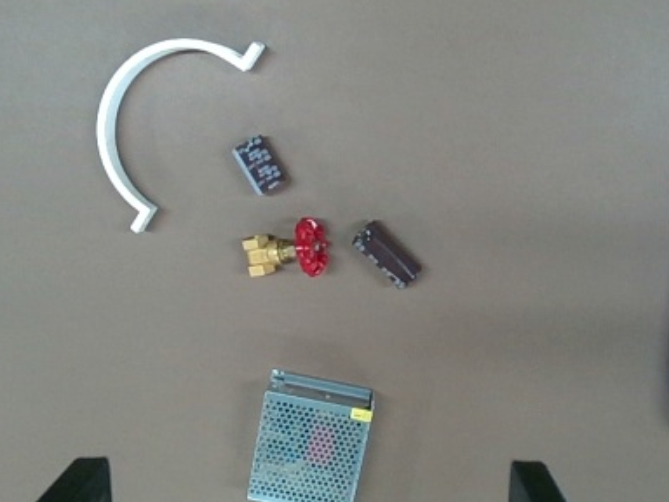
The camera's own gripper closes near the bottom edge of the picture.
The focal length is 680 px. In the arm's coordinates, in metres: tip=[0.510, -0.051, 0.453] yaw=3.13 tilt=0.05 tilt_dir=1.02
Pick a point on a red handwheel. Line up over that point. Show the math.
Red handwheel: pixel (309, 236)
Spot straight below the gripper: (353, 248)
Error right in the image ≈ -0.037 m
Error up in the image ≈ 0.015 m
Image right, in the arm's axes = (cos(yaw), sin(yaw)) = (cos(3.13), sin(3.13)) = (-1.000, 0.012)
Image up, in the arm's axes = (-sin(yaw), cos(yaw)) = (-0.012, -1.000)
Move = error right × image right + error up × image up = -0.037 × (-1.000, 0.012) + 0.015 × (-0.012, -1.000) = (0.037, -0.015) m
Goal = tip + move = (0.510, -0.051) + (0.037, -0.015) = (0.547, -0.066) m
Length of the move = √(0.037² + (-0.015)²) = 0.040 m
Lined up already (within 0.02 m)? 0.040 ≥ 0.02, so no
